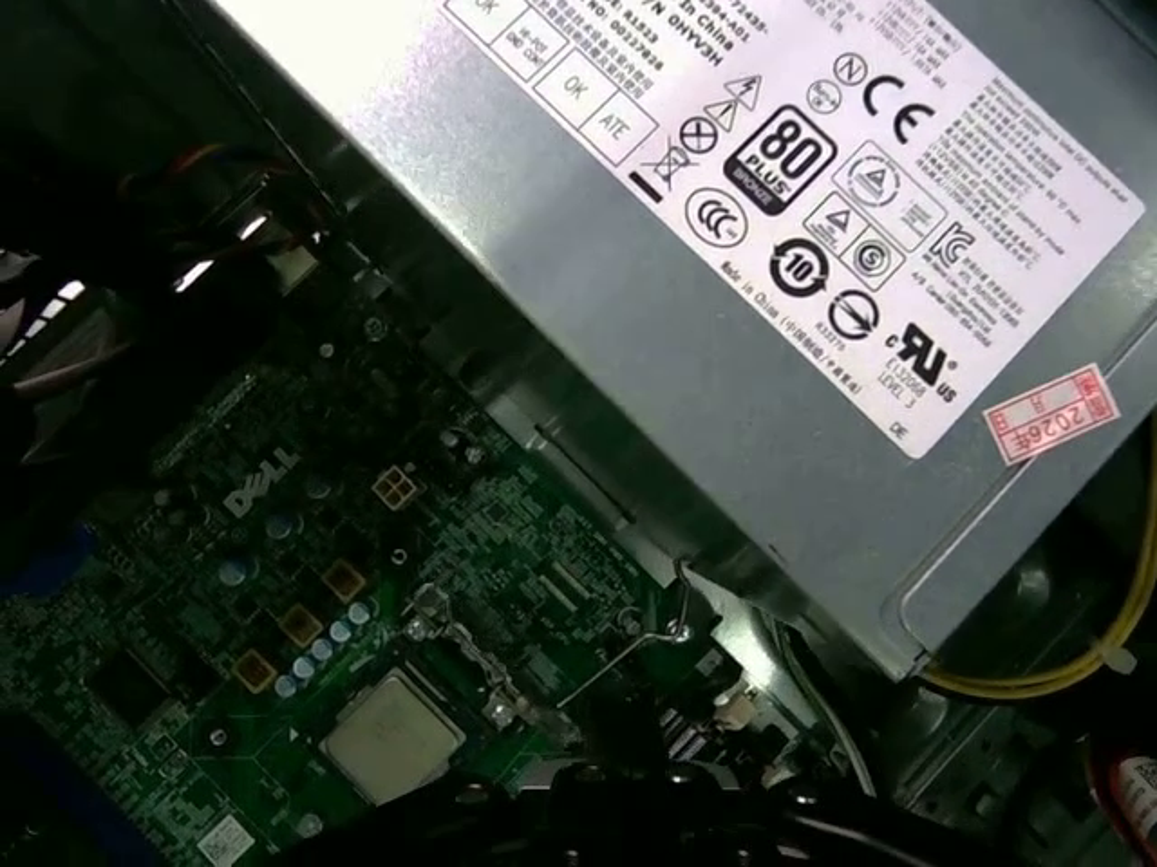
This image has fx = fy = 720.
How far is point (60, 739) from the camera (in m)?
0.21
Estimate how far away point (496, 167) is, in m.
0.08
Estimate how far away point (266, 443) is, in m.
0.22
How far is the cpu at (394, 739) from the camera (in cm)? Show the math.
Real size ≈ 3.3 cm
Endpoints: (351, 781), (433, 702)
Size in pixels = √((433 − 351)² + (781 − 702)²) = 114 px
Depth = focal length × real size / size in pixels = 720 × 3.3 / 114 = 20.8 cm
